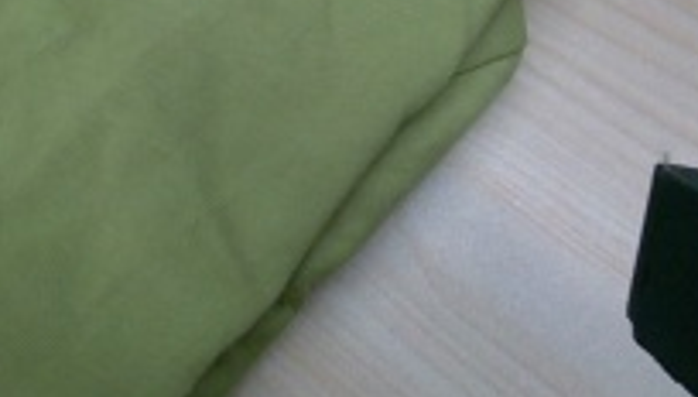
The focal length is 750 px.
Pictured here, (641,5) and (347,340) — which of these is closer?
(347,340)

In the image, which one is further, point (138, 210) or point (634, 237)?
point (634, 237)

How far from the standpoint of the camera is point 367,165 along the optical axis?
0.496ft

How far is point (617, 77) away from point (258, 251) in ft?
0.354

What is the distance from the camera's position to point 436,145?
16.4 centimetres

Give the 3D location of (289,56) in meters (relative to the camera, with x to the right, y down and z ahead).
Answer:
(-0.013, -0.030, 0.154)

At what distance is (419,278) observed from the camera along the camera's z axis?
168 millimetres

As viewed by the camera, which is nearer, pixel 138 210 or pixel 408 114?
pixel 138 210

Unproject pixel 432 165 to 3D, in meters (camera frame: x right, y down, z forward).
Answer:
(0.017, -0.007, 0.167)

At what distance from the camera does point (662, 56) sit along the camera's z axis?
201 millimetres

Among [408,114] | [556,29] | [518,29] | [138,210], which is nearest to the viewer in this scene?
[138,210]

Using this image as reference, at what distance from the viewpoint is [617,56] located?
0.649 feet

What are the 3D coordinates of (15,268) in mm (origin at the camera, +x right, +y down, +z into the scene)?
(-58, 12, 122)

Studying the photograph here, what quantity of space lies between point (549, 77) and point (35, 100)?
0.401ft

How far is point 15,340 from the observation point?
116 millimetres

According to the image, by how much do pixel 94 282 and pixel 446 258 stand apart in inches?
3.07

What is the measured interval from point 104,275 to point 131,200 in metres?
0.015

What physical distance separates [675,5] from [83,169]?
0.520 ft

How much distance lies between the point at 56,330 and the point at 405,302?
0.245 feet

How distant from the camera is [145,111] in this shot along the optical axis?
0.143 metres

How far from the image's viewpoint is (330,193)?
14.6cm

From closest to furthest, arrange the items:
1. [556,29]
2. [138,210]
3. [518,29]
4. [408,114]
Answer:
1. [138,210]
2. [408,114]
3. [518,29]
4. [556,29]

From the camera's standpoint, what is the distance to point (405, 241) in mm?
170
